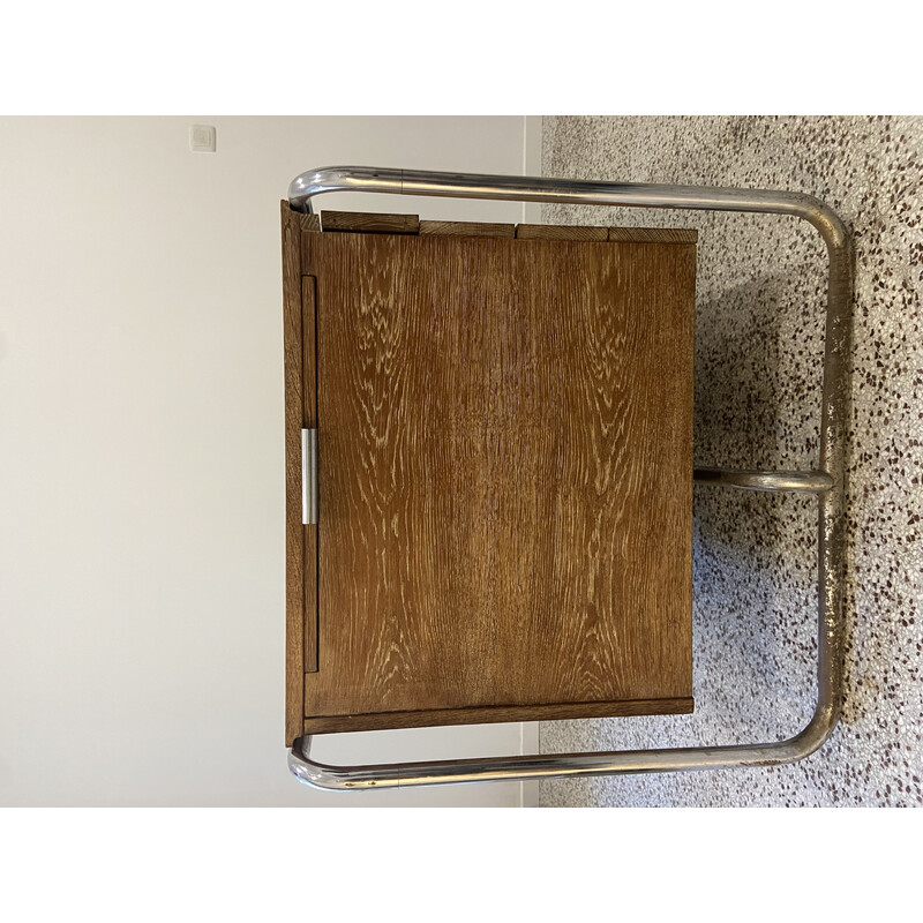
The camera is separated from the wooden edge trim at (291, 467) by 0.657 m.
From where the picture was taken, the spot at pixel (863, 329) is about 0.731 m away.
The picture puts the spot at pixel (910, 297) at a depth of 0.684 m.
